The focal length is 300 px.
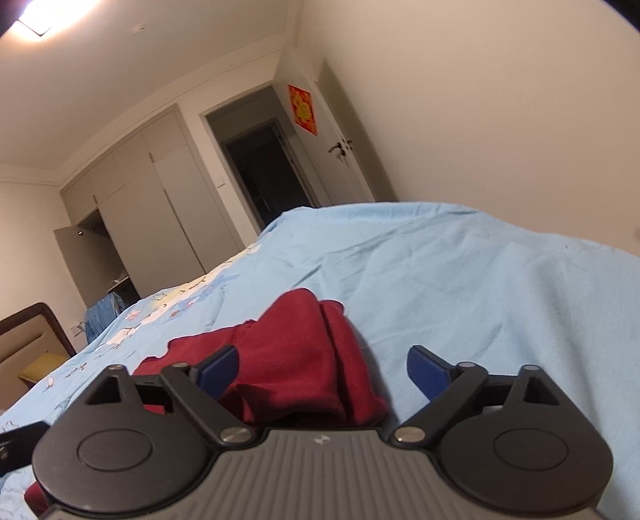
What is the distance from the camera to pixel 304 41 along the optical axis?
7.577 feet

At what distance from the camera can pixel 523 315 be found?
0.140 metres

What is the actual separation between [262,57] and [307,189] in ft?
7.023

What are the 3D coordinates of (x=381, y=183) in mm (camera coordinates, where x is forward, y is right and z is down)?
(2692, 553, -911)

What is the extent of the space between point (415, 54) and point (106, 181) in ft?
10.546

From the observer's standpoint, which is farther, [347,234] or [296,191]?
[296,191]

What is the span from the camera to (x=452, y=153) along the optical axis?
1.517 m

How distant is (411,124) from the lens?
5.657 feet

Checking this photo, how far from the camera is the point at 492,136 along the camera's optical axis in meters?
1.145

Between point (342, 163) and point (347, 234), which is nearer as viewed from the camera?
point (347, 234)

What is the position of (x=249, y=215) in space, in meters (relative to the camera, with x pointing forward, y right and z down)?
(2.902, -0.741, -0.636)

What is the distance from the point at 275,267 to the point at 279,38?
131.54 inches

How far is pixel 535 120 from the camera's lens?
0.838 meters

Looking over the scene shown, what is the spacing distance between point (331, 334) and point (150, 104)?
3570mm

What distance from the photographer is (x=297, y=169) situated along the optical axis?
430.5 cm

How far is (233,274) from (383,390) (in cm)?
79.2

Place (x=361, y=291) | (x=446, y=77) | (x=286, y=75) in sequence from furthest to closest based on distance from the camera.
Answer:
(x=286, y=75) → (x=446, y=77) → (x=361, y=291)

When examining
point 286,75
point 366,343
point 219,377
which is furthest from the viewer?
point 286,75

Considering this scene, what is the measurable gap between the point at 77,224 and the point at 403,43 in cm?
366.4

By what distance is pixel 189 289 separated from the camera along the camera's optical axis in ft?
4.502

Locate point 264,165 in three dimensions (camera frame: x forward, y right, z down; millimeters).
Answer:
(4287, -899, -1745)

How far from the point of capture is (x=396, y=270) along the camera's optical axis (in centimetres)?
28.4

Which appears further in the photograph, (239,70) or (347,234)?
(239,70)
